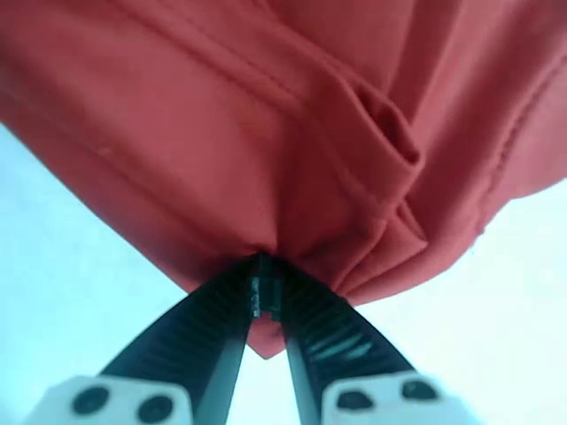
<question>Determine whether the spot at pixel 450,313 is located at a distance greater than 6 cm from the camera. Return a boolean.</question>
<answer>True</answer>
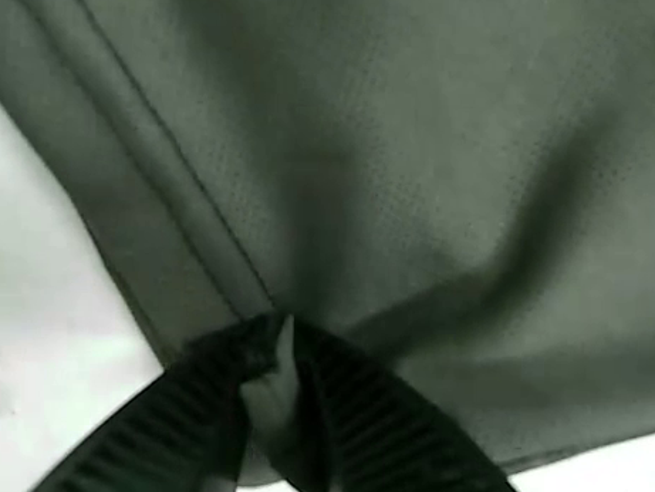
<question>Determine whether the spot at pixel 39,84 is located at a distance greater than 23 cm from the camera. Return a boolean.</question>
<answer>False</answer>
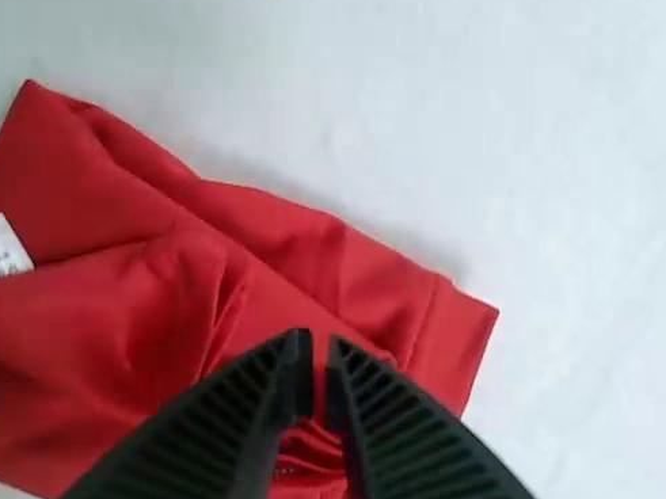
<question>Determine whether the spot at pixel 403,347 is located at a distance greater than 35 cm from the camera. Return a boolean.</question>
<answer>False</answer>
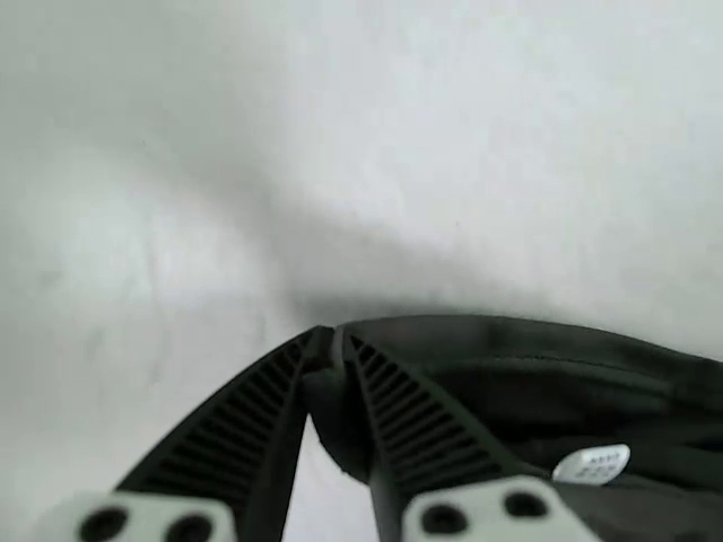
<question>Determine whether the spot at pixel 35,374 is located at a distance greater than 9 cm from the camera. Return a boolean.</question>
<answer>True</answer>
